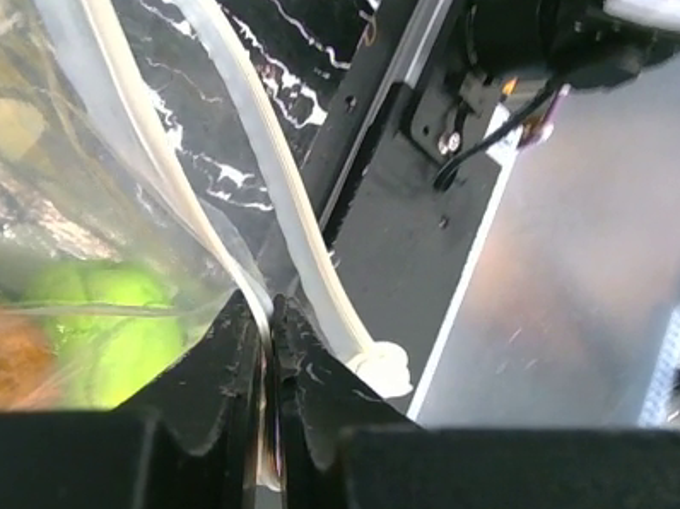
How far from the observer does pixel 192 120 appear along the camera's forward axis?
0.335m

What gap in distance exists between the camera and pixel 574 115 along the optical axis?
22.38 inches

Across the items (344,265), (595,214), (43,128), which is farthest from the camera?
(595,214)

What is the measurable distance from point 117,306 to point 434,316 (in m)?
0.320

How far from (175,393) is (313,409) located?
18 mm

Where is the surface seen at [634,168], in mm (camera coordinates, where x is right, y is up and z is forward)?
(275, 82, 646)

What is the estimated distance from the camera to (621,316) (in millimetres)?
657

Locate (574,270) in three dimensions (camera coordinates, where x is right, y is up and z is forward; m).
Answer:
(0.200, -0.013, 0.593)

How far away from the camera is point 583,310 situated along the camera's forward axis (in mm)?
610

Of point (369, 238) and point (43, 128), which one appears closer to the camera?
point (43, 128)

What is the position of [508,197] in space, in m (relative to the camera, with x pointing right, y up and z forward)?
(0.127, 0.044, 0.518)

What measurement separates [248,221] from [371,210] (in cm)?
9.1

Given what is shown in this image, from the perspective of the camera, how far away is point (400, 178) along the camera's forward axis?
436 millimetres

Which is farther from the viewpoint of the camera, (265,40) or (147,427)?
(265,40)

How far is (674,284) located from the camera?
0.726 metres

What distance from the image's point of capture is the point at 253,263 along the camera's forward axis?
14.59 inches

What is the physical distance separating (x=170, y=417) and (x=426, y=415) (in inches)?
16.57

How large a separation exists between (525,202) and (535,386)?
15.5cm

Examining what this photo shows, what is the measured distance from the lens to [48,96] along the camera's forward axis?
0.239 meters

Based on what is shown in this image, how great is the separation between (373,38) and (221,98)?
12.1 centimetres

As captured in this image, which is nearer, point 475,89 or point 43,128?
point 43,128

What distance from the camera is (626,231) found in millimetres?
648

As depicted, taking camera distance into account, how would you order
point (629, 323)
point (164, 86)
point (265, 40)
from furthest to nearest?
point (629, 323), point (265, 40), point (164, 86)
